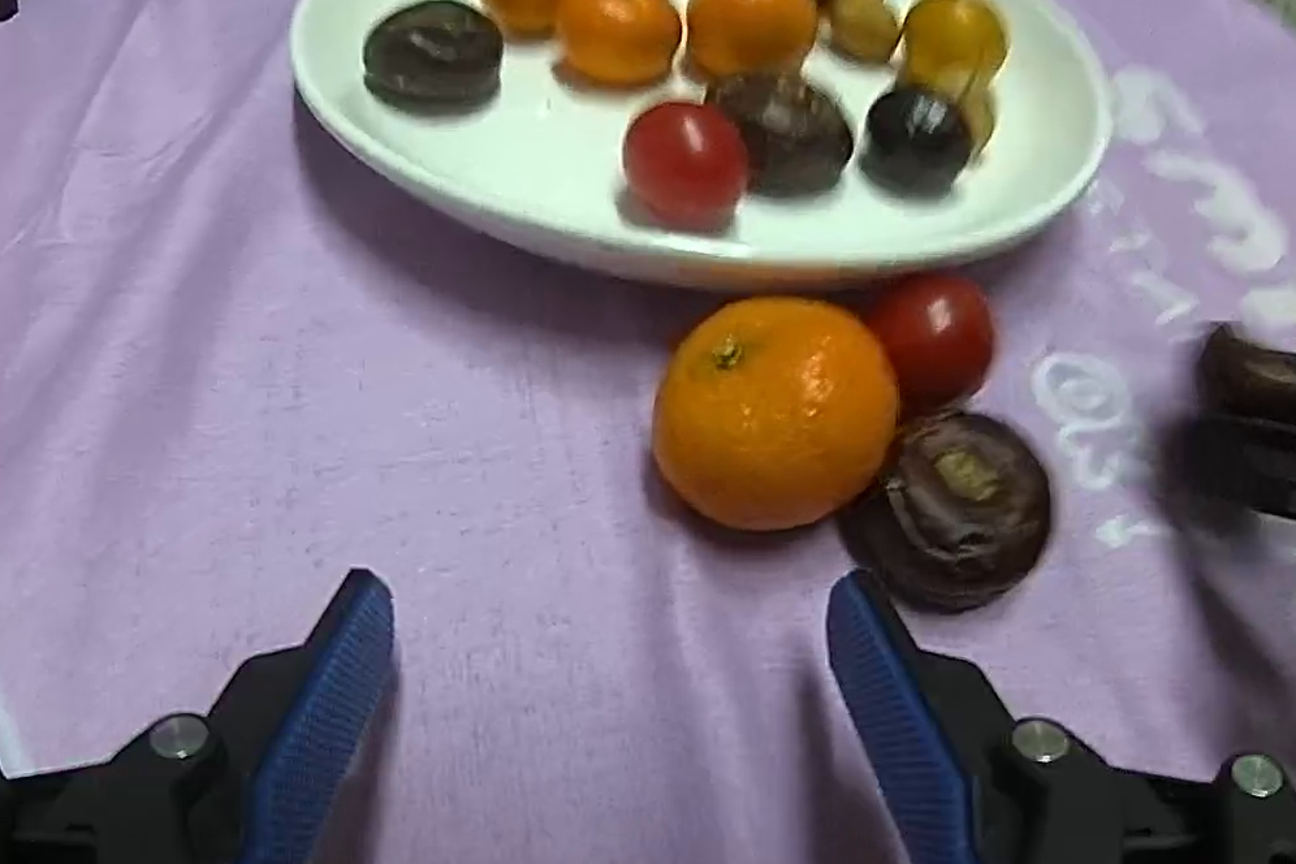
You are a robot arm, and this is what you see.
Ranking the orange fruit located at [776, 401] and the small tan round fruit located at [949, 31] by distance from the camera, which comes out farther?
The small tan round fruit.
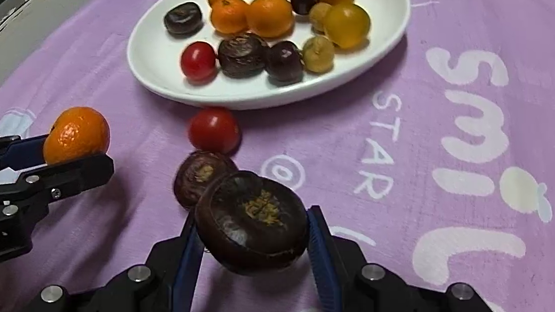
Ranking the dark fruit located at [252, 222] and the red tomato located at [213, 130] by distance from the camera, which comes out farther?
The red tomato.
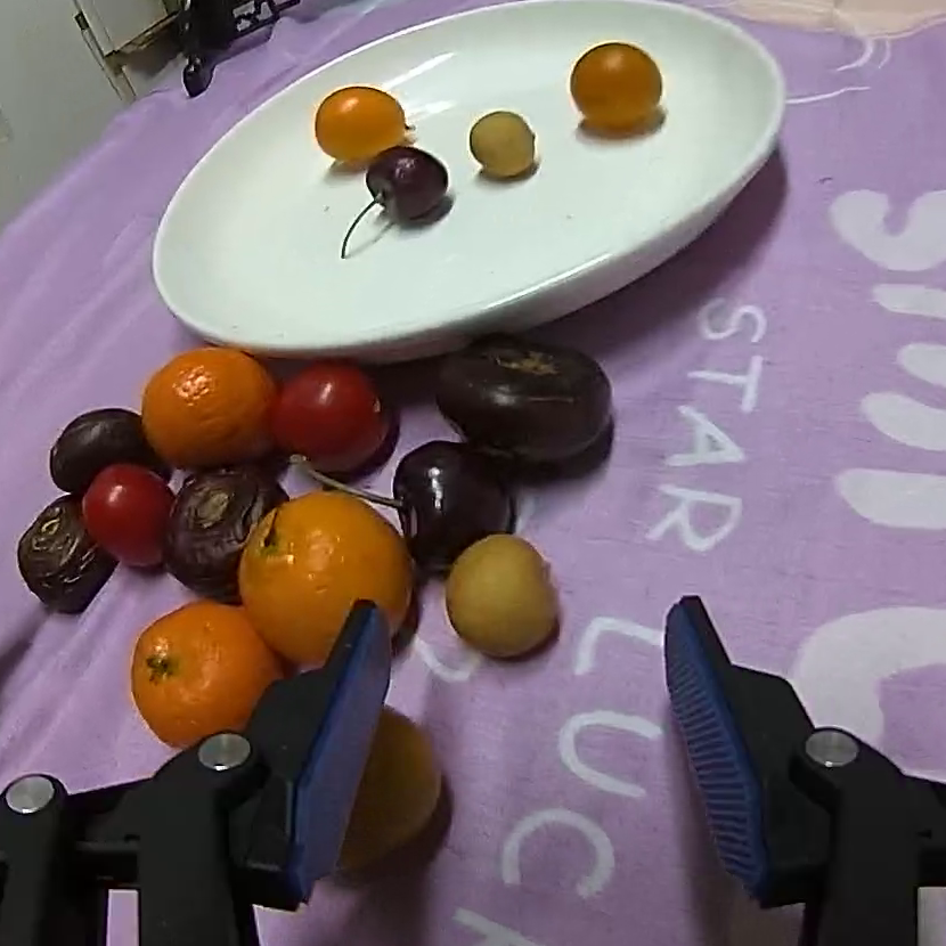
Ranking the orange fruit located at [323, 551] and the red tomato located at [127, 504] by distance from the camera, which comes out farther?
The red tomato.
